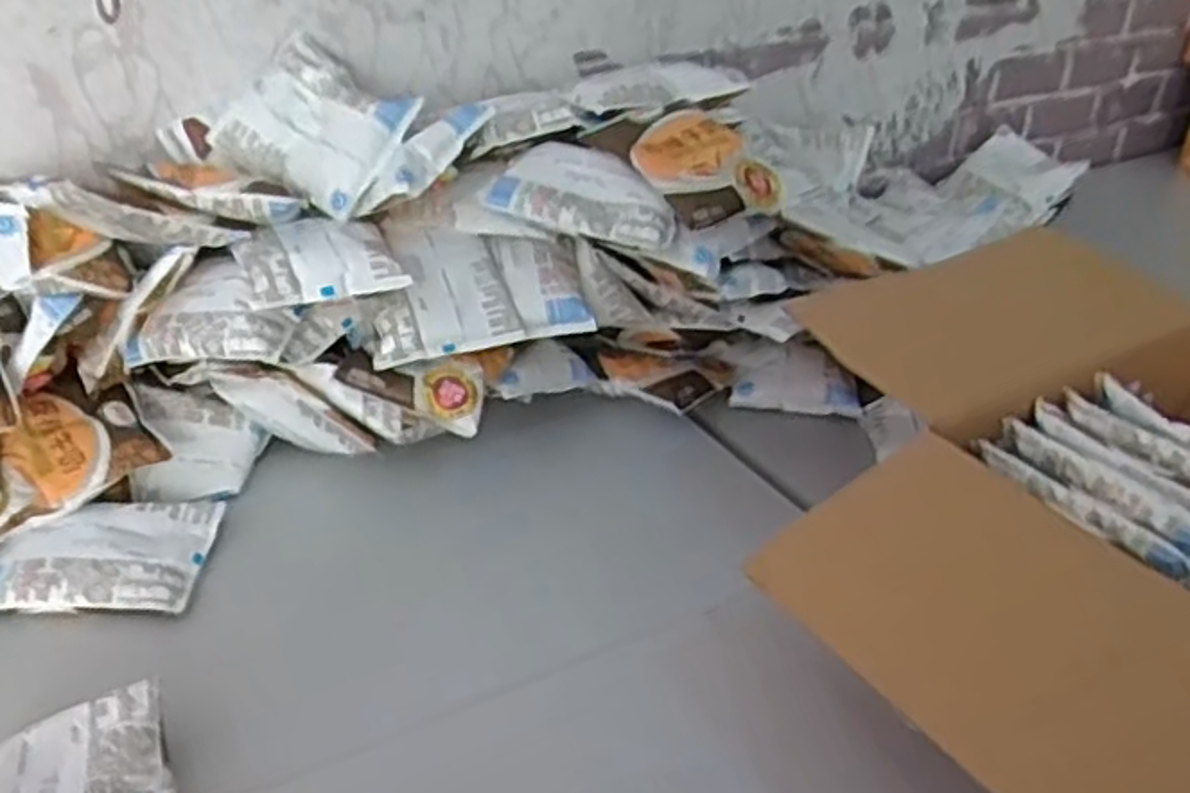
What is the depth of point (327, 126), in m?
0.671
